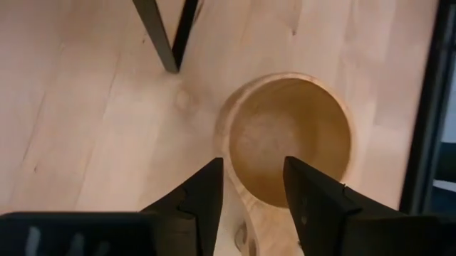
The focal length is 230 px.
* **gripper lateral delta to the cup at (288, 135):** 0.040 m right
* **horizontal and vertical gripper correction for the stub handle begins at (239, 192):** 0.005 m left; 0.027 m down
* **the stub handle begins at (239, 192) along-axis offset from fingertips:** 0.021 m
